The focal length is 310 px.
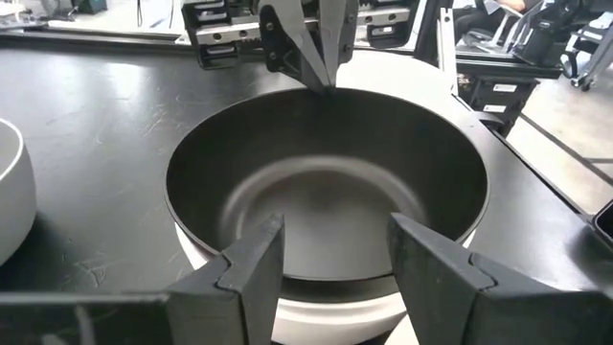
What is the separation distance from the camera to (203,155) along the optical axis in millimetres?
195

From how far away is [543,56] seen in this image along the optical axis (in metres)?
0.596

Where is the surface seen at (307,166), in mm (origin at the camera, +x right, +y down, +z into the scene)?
(-1, -8, 248)

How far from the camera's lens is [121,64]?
0.474 metres

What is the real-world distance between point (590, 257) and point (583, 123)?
293.2 cm

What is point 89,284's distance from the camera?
18.8 cm

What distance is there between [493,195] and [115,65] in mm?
536

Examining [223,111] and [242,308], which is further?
[223,111]

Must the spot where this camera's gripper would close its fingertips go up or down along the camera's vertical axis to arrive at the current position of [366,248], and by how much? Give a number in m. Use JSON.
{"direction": "down", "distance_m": 0.028}

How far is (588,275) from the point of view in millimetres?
227

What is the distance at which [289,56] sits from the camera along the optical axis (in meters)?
0.220

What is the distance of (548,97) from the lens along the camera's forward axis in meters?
2.792

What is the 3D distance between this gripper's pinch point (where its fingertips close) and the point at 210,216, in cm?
11.0

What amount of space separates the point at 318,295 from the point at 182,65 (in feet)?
1.600

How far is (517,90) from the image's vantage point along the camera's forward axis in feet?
2.017

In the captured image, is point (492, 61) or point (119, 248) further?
point (492, 61)

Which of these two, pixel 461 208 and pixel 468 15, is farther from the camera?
pixel 468 15

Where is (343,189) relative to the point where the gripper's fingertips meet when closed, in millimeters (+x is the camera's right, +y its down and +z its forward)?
(16, -9, 126)

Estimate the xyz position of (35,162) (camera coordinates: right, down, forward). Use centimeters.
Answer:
(-24.4, -1.2, 27.5)

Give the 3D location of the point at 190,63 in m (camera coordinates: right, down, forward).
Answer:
(-0.194, -0.183, 0.504)

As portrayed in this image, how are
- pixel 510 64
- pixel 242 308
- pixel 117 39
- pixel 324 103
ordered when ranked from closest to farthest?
pixel 242 308, pixel 324 103, pixel 117 39, pixel 510 64

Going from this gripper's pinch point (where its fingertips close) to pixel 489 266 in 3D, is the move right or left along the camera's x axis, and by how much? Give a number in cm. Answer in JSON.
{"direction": "right", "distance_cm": 2.9}

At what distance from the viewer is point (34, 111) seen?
343 millimetres

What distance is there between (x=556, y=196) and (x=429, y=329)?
30.9cm

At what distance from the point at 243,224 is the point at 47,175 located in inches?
7.42

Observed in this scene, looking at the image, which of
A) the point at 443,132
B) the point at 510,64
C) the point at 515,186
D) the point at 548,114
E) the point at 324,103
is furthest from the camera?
the point at 548,114

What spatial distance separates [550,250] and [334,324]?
0.702 feet
